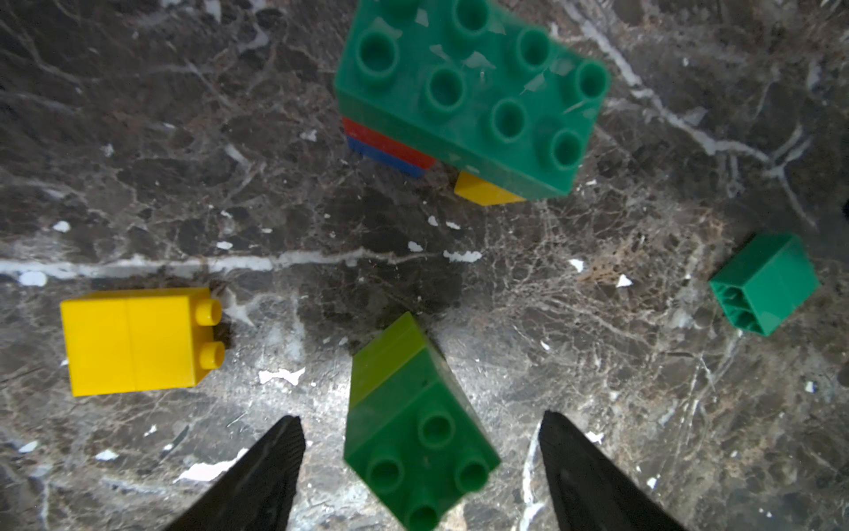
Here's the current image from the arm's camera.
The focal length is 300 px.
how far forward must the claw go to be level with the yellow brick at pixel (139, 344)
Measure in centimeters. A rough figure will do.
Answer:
about 2 cm
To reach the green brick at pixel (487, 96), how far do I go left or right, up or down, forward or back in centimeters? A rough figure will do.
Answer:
2 cm to the right, then 9 cm up, then 2 cm forward
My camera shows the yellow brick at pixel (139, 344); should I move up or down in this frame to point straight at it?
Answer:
up
